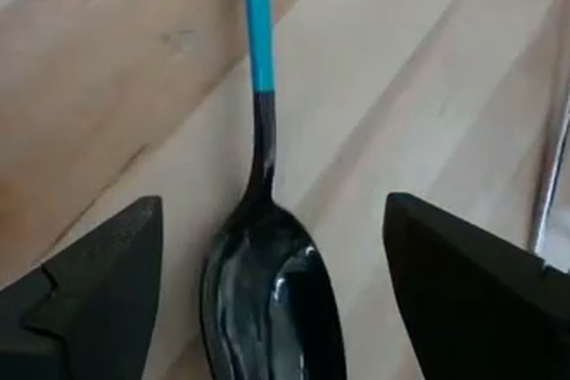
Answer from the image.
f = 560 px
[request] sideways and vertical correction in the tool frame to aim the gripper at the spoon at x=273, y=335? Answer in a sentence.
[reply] In the tool frame, pointing the fingers straight at the spoon at x=273, y=335 calls for a shift of 0.1 cm right and 3.4 cm down.
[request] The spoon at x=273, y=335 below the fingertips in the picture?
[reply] Yes.
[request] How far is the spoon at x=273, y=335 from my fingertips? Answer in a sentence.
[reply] From the end effector fingertips to the spoon at x=273, y=335 it is 3.4 cm.
